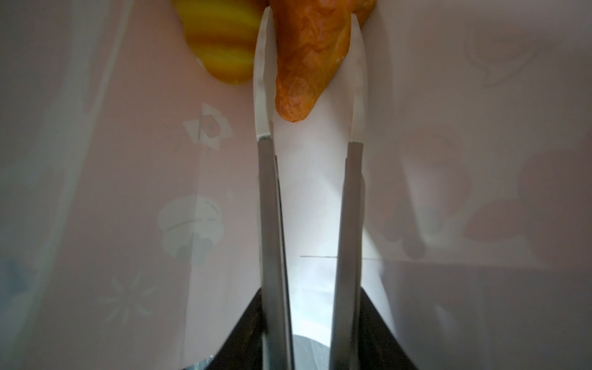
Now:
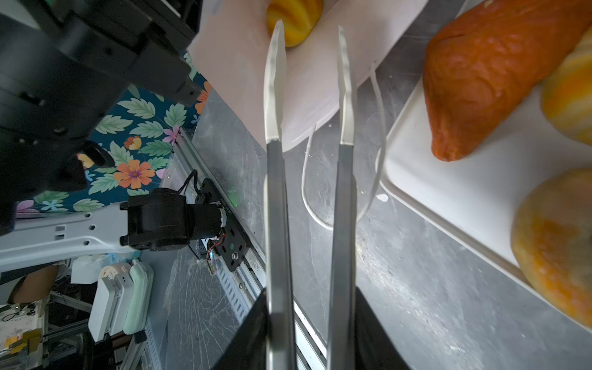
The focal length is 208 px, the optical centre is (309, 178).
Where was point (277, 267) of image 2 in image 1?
moved
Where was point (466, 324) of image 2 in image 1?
out of view
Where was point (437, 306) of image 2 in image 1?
out of view
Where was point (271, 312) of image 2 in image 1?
on the gripper
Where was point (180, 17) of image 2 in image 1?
moved
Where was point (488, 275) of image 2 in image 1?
out of view
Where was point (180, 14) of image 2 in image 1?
moved
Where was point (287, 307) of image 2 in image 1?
moved
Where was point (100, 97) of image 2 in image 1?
moved
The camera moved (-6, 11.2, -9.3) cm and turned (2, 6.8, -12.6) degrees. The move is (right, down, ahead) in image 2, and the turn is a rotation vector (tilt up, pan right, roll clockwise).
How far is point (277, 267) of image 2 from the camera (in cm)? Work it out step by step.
Same point in image 1: it moved, so can't triangulate
Estimated depth ≈ 7.7 cm
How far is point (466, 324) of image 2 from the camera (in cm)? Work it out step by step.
Same point in image 1: out of view, so can't triangulate
Estimated depth ≈ 19.1 cm
